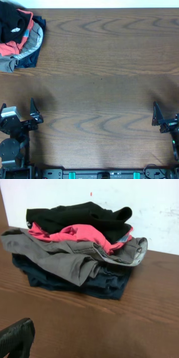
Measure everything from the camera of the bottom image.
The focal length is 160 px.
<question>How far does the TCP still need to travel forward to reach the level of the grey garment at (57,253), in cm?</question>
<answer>20.1</answer>
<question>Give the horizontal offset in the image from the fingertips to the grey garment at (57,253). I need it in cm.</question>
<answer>left 9.5</answer>
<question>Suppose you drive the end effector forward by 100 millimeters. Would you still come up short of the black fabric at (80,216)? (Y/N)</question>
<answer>Y</answer>
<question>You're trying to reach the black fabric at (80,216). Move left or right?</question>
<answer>left</answer>
